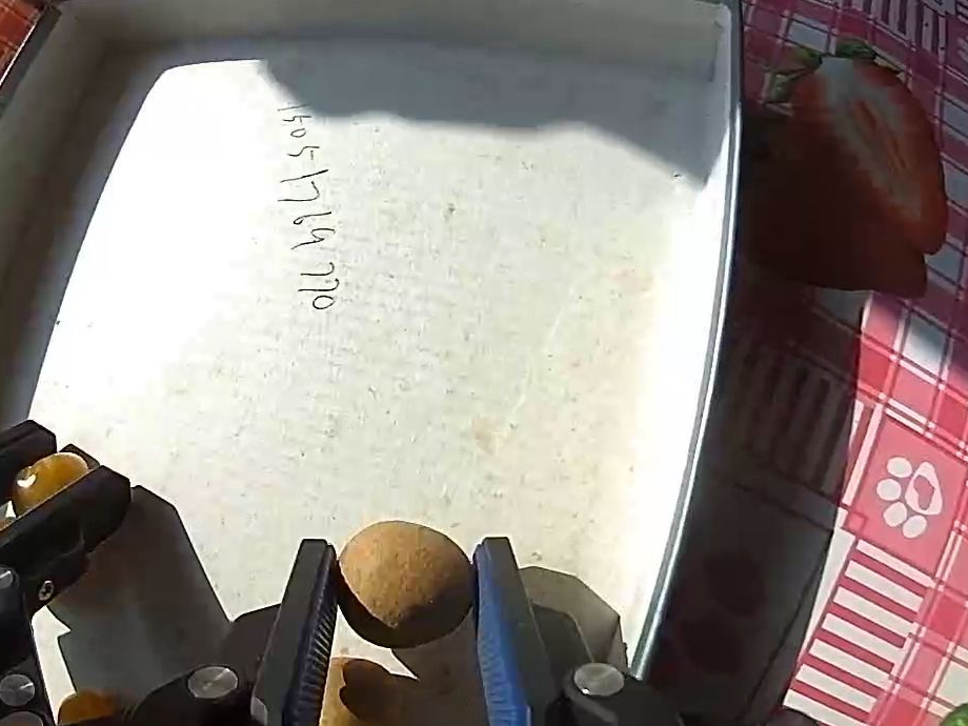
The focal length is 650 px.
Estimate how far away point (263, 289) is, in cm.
15.8
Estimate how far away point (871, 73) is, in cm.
13.1
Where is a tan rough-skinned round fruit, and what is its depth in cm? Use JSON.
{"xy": [406, 572], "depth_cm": 10.9}
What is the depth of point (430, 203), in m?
0.151
